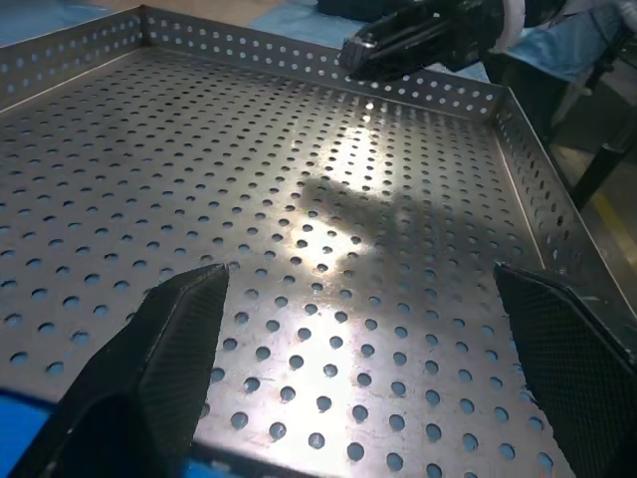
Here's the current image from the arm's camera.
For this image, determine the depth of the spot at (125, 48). Roughly 40.2 centimetres.
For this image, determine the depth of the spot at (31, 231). Roughly 20.2 centimetres.
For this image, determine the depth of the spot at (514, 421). Roughly 16.3 centimetres.
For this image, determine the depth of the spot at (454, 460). Roughly 14.6 centimetres.
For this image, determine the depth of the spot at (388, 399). Roughly 16.1 centimetres.
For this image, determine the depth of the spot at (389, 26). Roughly 27.2 centimetres.
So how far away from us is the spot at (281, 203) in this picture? Roughly 25.0 centimetres.
